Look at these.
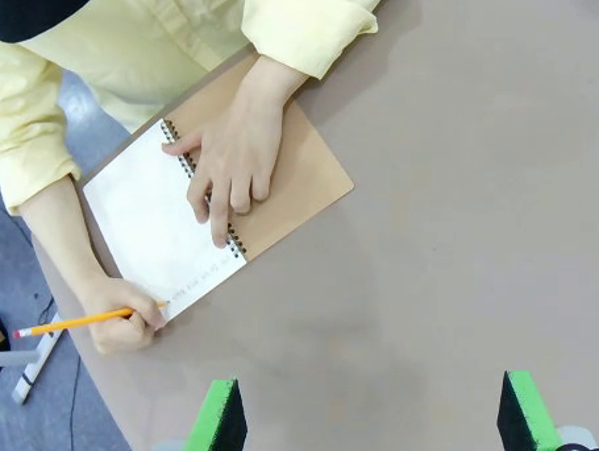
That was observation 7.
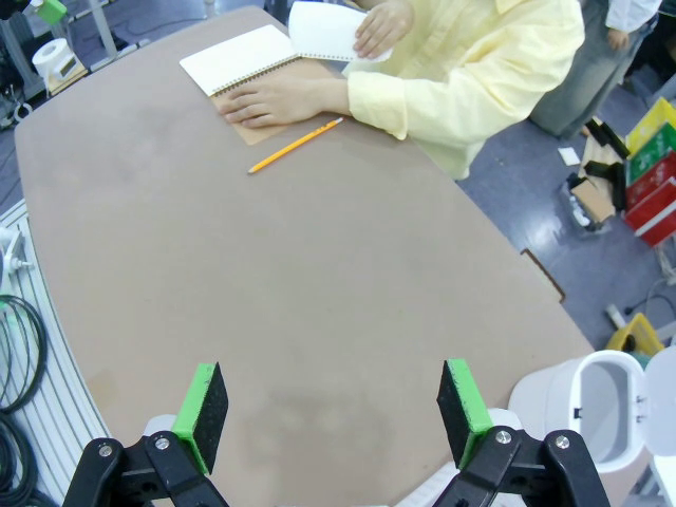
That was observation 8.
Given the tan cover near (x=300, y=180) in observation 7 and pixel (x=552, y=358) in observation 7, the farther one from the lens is the tan cover near (x=300, y=180) in observation 7.
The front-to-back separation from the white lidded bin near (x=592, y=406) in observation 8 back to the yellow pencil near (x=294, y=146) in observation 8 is 16.0 cm.
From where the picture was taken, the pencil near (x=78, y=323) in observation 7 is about 48.4 cm away.
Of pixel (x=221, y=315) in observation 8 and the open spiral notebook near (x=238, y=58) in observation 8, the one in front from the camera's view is pixel (x=221, y=315) in observation 8.
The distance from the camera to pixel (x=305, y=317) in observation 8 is 46.3 cm.
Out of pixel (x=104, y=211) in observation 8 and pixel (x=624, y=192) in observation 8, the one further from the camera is pixel (x=624, y=192) in observation 8.
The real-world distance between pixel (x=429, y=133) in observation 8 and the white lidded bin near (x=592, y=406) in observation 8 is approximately 46.4 cm.
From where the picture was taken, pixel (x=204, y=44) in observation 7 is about 54.3 cm away.
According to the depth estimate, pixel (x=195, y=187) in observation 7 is 48.5 cm from the camera.
